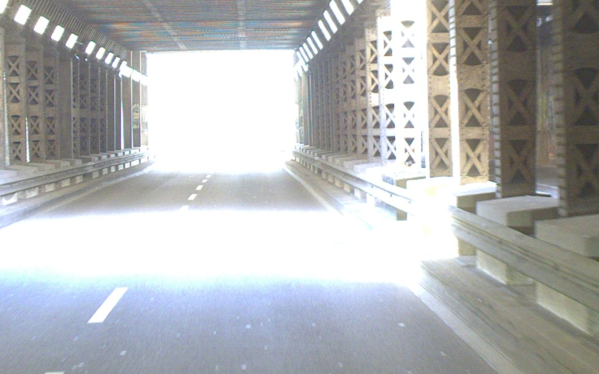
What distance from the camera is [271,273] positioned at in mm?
18992

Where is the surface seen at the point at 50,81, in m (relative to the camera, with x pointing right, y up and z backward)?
(-6.07, 2.55, -41.92)

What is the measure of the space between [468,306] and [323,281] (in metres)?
3.59

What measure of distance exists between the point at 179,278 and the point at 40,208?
14607 millimetres

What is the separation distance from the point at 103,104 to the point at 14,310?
39144 mm

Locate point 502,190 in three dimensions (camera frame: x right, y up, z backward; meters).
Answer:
(2.20, -0.04, -18.76)

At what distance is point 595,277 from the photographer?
35.6 ft

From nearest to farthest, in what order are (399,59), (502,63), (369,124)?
(502,63) → (399,59) → (369,124)

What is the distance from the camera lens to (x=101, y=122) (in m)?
54.1

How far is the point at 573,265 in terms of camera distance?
11.7m

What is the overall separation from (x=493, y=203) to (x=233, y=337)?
18.4 feet

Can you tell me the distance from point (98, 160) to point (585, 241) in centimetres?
4065

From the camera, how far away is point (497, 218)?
52.8 ft

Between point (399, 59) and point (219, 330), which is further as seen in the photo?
point (399, 59)

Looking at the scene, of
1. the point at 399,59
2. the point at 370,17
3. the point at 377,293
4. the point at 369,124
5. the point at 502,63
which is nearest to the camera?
the point at 377,293

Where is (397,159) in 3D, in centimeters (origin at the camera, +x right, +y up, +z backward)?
(181, 50, -3180)

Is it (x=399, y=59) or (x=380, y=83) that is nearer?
(x=399, y=59)

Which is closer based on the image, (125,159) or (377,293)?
(377,293)

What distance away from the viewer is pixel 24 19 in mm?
36330

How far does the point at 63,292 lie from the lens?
17.2m

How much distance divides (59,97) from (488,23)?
23093mm

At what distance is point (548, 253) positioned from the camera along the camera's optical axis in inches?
495

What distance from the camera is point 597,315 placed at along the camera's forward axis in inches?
445
